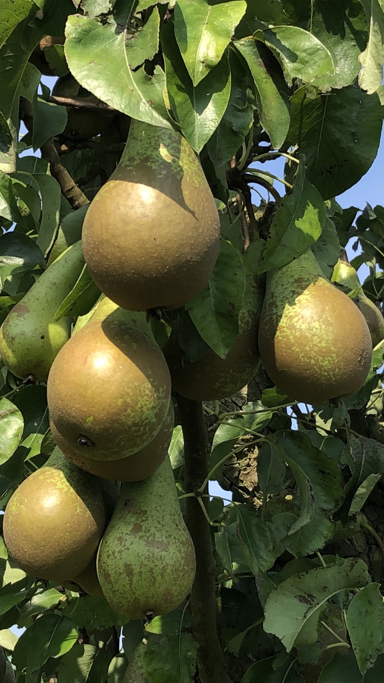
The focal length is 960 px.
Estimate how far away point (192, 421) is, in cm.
65.0
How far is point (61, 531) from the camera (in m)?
0.551
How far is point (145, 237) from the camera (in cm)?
47.3
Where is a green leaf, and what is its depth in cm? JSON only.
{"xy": [193, 99], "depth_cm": 49.8}
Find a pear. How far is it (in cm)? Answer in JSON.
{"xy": [152, 223], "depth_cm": 47.4}
